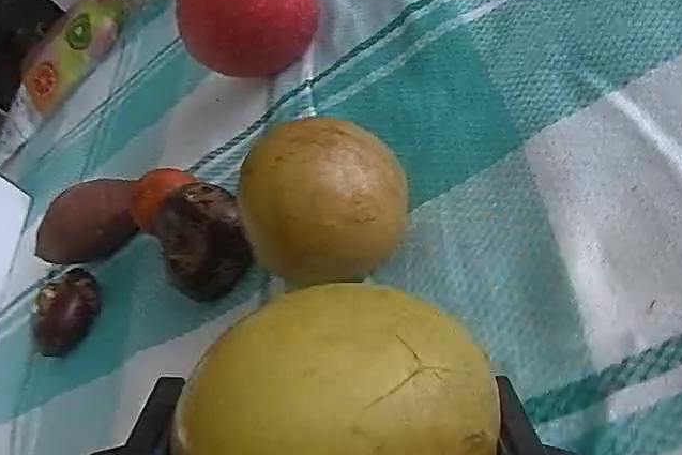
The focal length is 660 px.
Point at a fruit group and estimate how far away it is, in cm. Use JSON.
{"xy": [333, 441], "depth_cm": 8.4}
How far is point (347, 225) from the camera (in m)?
0.174
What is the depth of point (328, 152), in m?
0.176
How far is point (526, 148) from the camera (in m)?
0.181
